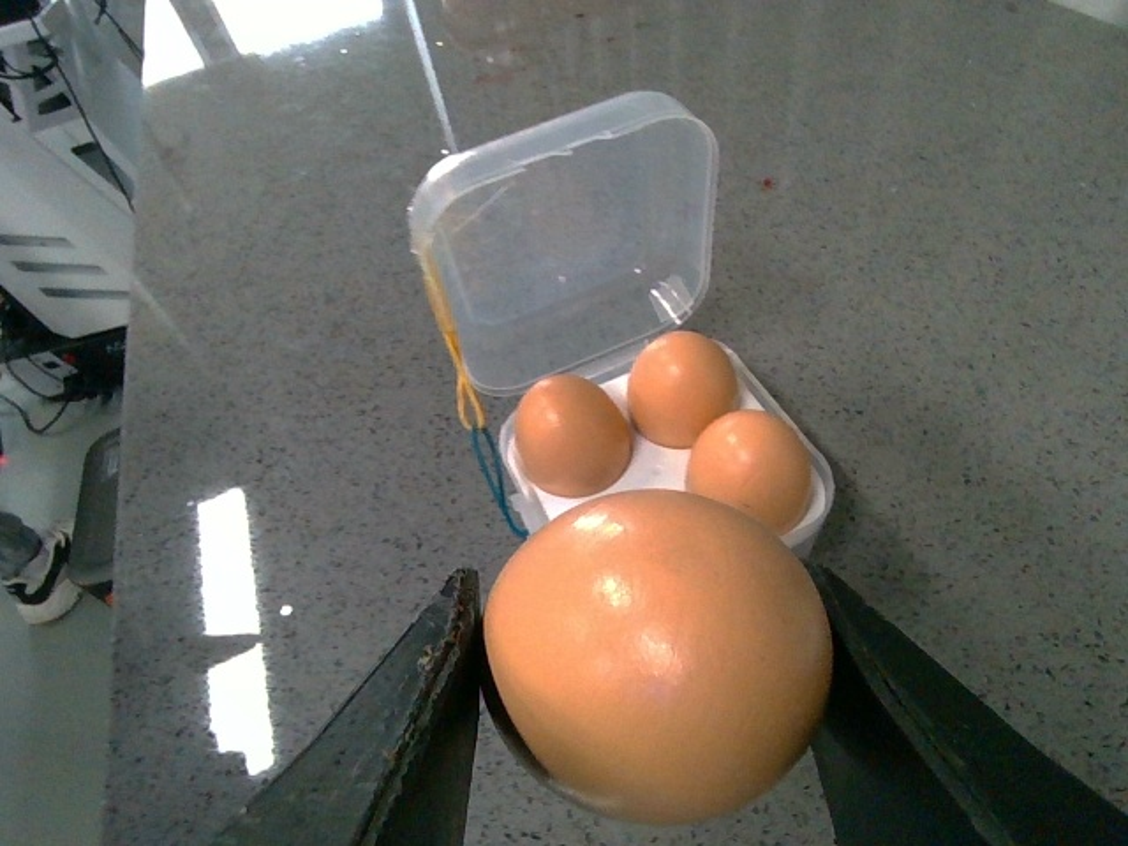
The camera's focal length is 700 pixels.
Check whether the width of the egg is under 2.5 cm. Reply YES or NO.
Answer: NO
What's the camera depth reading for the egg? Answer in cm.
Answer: 7.4
